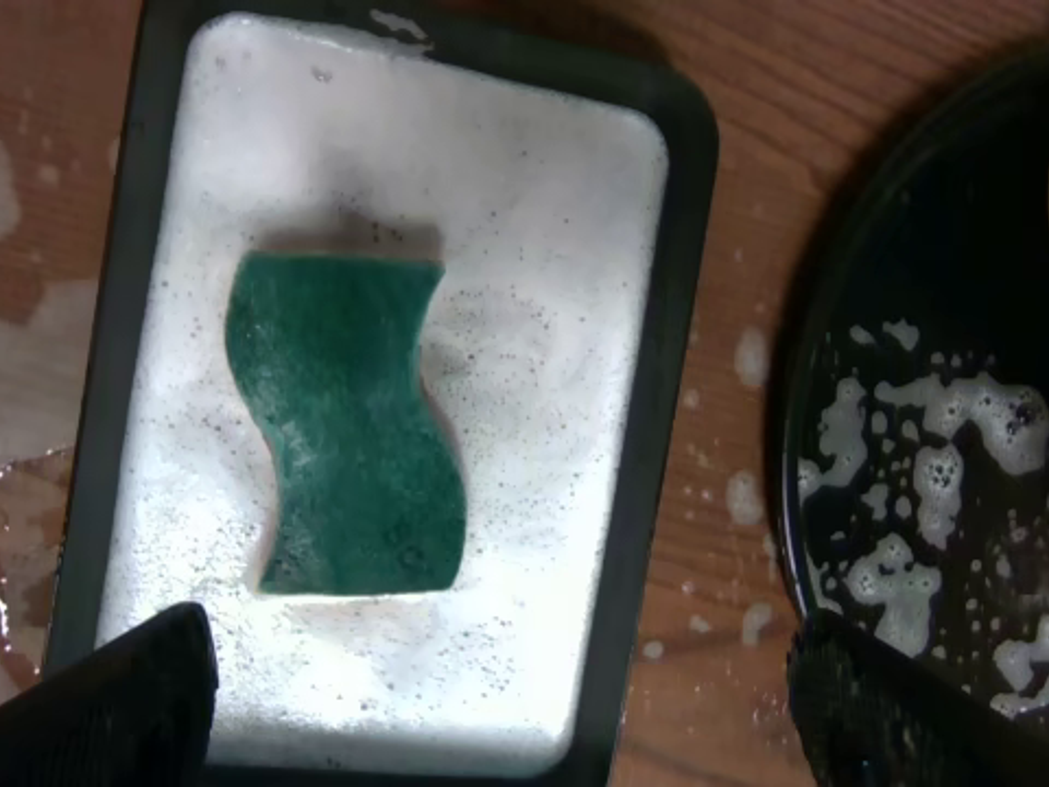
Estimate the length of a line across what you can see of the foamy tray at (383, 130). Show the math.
Actual span ≈ 20.3 cm
Opposite edges: (92, 360), (665, 444)
Span in the image = √((665 − 92)² + (444 − 360)²) = 579 px
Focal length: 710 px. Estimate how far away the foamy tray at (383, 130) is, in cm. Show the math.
Depth = focal length × actual span / span in the image = 710 × 20.3 / 579 = 24.9 cm
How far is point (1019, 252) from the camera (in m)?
0.31
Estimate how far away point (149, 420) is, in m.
0.24
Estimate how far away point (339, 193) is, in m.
0.25
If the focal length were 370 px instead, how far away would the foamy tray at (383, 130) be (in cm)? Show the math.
Depth = focal length × actual span / span in the image = 370 × 20.3 / 579 = 13.0 cm
